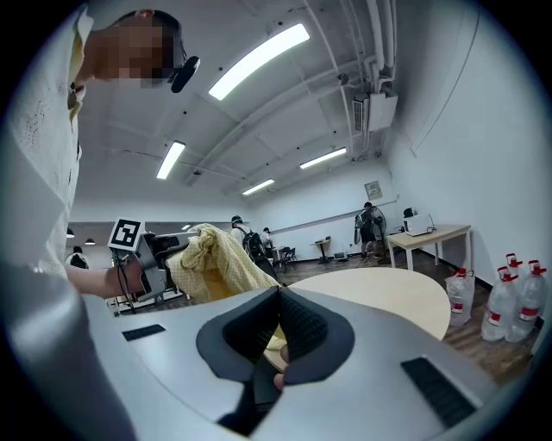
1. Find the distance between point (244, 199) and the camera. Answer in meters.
7.137
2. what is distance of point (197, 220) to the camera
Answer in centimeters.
464.0
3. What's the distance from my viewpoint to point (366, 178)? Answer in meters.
4.398
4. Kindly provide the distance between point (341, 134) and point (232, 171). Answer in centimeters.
407.7
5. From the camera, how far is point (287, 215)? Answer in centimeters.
618.3
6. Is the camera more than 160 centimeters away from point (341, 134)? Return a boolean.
true
